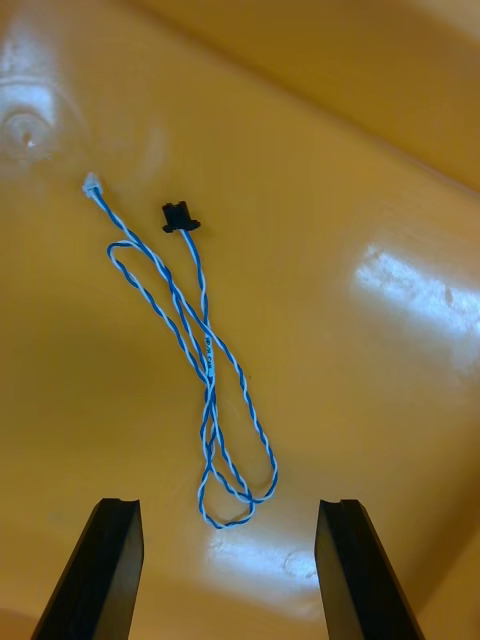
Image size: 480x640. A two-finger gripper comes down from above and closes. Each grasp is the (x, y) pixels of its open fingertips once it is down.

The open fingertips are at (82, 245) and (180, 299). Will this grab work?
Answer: No

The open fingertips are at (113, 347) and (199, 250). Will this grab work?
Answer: Yes

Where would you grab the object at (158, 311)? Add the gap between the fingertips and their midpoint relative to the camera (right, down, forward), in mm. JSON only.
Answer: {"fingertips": [[129, 319], [183, 283]], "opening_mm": 26, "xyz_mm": [-29, -7, 154]}

